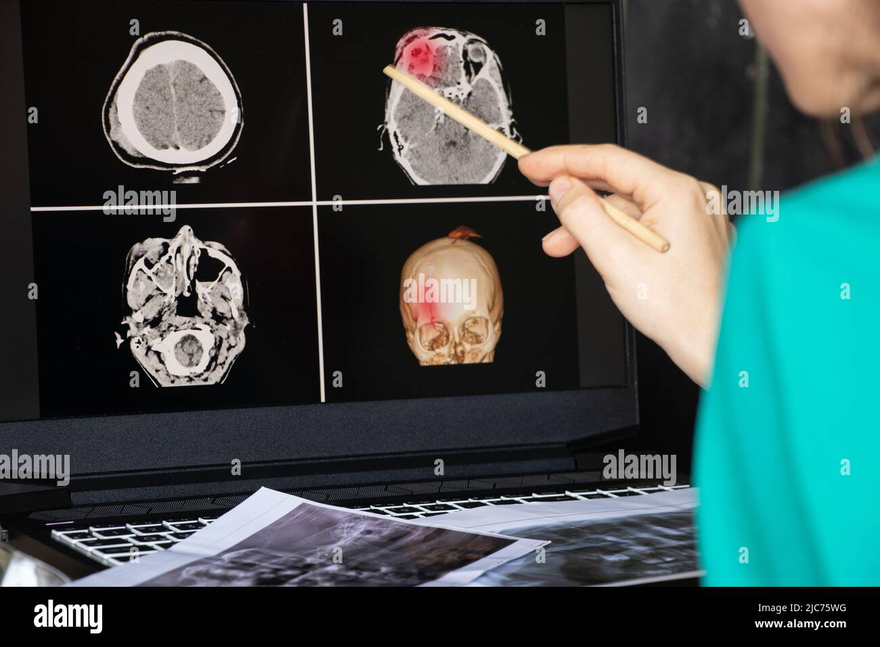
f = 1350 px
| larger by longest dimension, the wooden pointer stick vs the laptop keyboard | The laptop keyboard. |
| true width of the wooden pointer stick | 7 mm. |
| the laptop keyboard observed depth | 674 mm. |
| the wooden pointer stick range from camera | 703 mm. |
